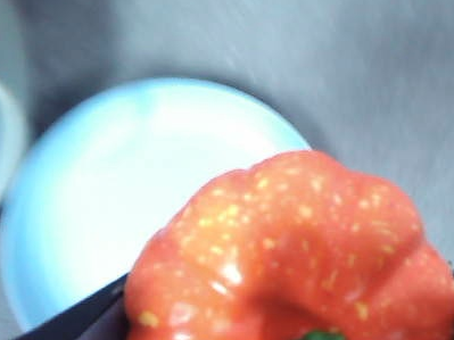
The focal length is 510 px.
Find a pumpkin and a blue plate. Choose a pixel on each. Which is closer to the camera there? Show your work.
Pumpkin: pixel (294, 306), depth ≈ 10.3 cm
Blue plate: pixel (134, 197), depth ≈ 33.4 cm
Compare the depths: 10.3 < 33.4
Closer to the camera: pumpkin
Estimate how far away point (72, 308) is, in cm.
10.4
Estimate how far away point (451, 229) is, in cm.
36.9
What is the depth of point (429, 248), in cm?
11.4
